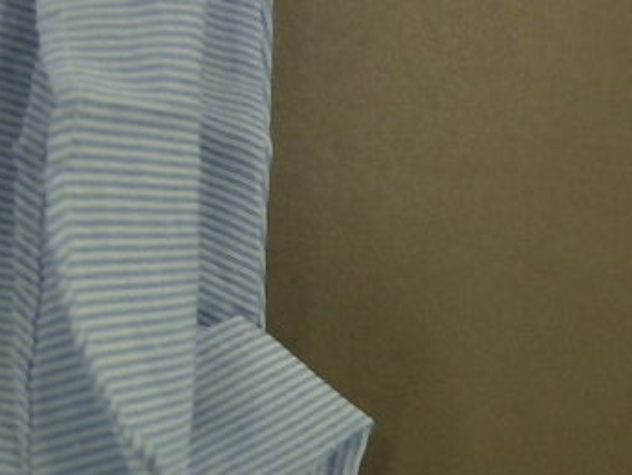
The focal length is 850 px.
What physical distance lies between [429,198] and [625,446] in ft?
0.278

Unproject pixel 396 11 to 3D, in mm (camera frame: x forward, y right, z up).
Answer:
(236, 21, 60)

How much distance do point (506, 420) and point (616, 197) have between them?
0.228ft

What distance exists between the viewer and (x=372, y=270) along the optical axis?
0.732ft

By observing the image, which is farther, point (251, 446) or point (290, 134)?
point (290, 134)

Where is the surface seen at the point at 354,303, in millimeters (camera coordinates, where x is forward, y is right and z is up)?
(221, 10, -17)

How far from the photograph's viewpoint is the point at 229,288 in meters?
0.203

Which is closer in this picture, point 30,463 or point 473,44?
point 30,463

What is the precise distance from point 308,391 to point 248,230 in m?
0.042

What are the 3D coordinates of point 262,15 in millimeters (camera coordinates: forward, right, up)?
(216, -14, 55)

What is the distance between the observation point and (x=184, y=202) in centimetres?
18.7

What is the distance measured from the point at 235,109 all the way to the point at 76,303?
6.9 centimetres

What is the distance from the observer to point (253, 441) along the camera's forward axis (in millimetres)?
194

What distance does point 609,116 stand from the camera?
0.248 meters

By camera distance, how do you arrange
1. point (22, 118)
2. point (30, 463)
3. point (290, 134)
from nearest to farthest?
point (30, 463) → point (22, 118) → point (290, 134)

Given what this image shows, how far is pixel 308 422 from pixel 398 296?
0.045m

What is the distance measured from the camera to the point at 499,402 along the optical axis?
226 millimetres

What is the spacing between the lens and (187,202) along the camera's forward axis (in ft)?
0.615

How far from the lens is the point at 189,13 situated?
0.200 metres

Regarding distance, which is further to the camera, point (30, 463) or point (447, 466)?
point (447, 466)

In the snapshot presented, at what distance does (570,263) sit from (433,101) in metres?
0.057

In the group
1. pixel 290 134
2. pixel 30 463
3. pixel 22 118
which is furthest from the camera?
pixel 290 134

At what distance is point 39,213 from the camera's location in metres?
0.189
